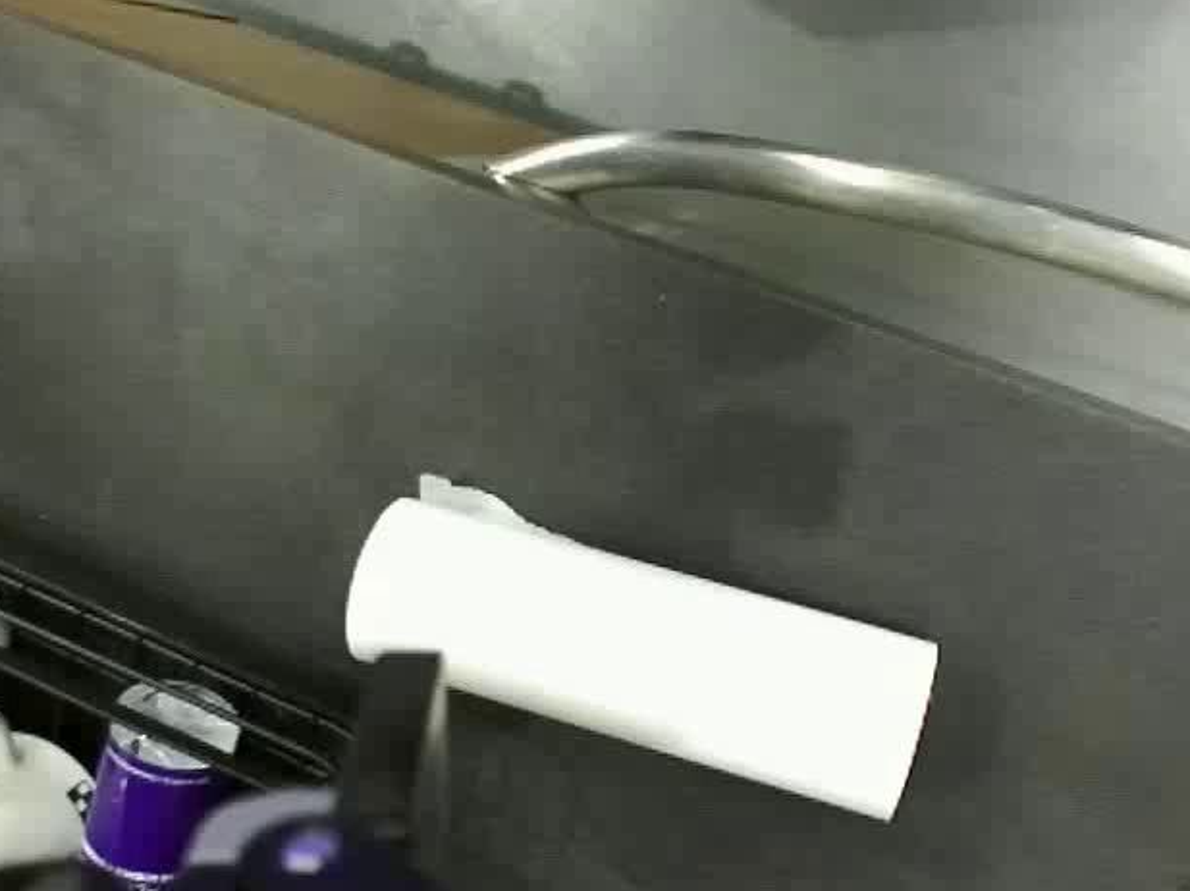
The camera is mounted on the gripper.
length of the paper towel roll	8.2 inches
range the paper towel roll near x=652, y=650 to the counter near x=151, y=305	10.2 inches
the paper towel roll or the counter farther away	The counter
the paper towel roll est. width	2.5 inches
